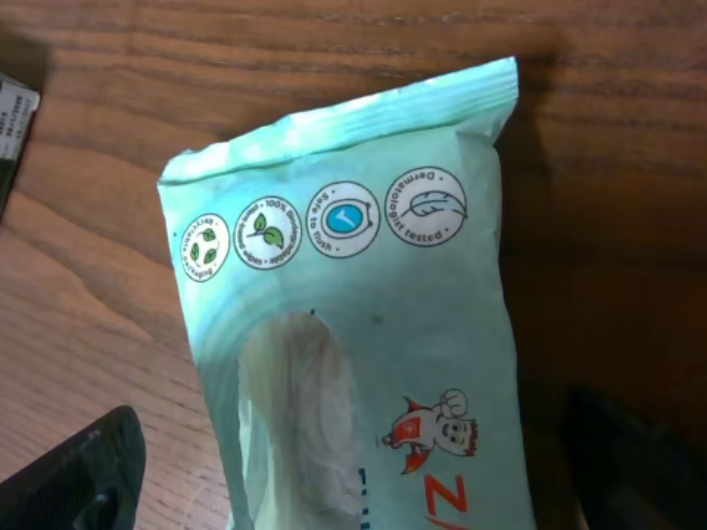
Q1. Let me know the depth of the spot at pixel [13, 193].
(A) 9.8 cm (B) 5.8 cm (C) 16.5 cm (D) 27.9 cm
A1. C

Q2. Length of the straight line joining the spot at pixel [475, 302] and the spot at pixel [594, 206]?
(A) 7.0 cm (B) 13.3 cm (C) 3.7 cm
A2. C

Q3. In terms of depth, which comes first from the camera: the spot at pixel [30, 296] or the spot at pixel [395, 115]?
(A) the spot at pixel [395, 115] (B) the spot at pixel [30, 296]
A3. A

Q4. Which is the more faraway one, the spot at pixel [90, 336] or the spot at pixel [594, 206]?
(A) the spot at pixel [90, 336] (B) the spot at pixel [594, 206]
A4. A

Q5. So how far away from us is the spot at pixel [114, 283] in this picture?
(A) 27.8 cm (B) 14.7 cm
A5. B

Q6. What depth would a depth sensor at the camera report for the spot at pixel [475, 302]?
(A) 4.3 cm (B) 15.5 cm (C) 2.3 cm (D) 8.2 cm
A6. D

